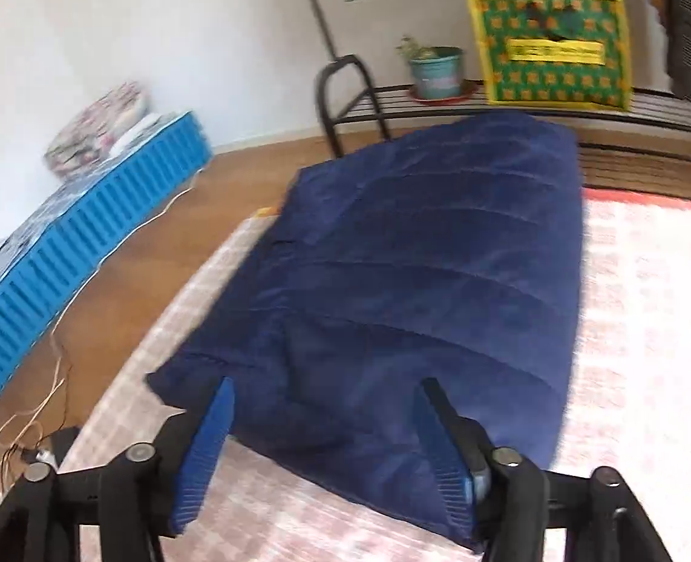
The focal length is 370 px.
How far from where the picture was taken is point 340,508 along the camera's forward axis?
0.580 feet

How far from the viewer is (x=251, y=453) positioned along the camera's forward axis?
21.9 centimetres

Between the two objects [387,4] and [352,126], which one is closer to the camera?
[387,4]

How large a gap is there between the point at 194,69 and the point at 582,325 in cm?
178.4

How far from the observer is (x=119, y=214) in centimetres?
142.0

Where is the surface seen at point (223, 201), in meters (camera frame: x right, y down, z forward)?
(-0.445, -0.294, 1.306)

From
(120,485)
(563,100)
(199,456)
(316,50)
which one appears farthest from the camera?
(316,50)

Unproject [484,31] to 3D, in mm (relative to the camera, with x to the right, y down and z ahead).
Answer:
(300, -515, 613)

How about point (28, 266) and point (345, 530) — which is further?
point (28, 266)

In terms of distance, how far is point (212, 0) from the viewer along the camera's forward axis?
1.140 meters

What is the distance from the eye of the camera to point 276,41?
1.220 metres

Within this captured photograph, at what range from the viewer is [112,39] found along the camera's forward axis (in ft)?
4.495

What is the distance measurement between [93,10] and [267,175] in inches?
57.35

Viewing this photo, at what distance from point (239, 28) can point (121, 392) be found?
4.794ft

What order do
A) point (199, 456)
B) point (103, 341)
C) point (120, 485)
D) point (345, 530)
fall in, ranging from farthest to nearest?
point (103, 341) > point (345, 530) > point (199, 456) > point (120, 485)

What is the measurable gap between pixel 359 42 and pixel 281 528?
131.8cm

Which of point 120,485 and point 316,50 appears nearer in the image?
point 120,485

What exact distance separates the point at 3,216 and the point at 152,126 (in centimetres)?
104.9

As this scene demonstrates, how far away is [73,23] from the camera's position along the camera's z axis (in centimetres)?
130.1

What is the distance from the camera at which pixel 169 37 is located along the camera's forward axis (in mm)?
1316

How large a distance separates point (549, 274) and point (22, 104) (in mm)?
2441

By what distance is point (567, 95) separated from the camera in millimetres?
616

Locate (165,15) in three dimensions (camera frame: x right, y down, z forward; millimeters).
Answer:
(-786, -1209, 1228)
